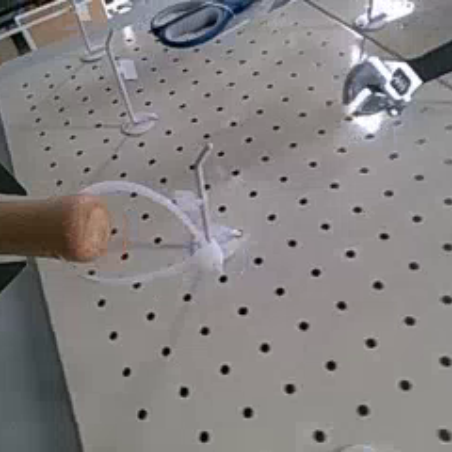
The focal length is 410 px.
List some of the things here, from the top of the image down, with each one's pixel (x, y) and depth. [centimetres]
white pegboard hook: [93, 53], 52.1 cm
white pegboard hook: [138, 123], 41.5 cm

